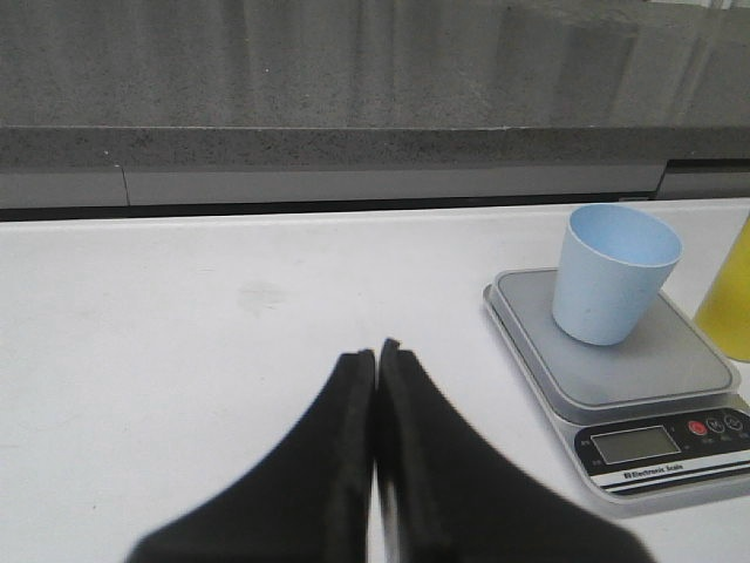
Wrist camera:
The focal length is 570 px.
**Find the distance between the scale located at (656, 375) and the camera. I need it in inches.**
Close to 15.7 inches.

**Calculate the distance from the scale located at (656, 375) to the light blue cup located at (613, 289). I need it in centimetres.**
It comes to 7.5 centimetres.

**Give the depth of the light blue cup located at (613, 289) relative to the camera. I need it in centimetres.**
The light blue cup located at (613, 289) sits about 37.7 centimetres away.

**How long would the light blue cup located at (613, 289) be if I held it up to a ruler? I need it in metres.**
around 0.100 metres

